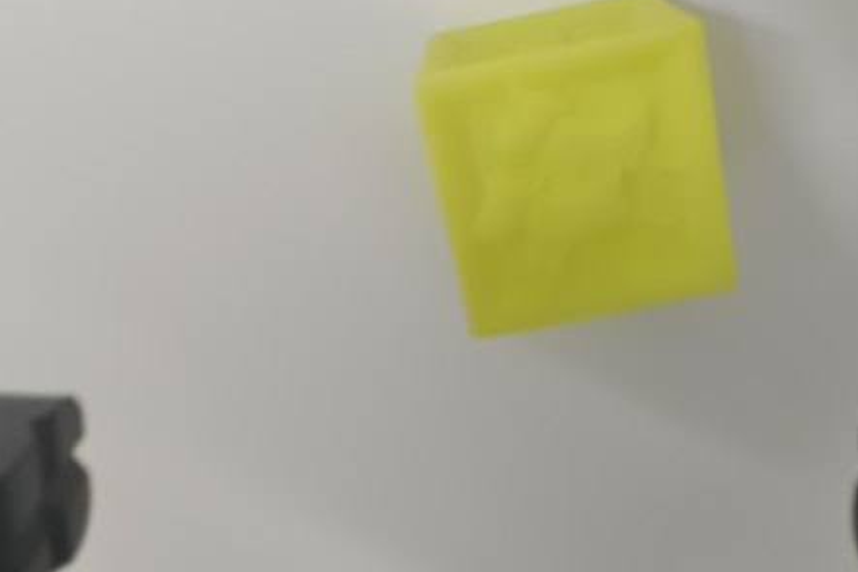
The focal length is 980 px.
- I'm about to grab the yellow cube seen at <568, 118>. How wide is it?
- 5.2 centimeters
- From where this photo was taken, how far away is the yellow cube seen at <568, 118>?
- 18.3 centimeters
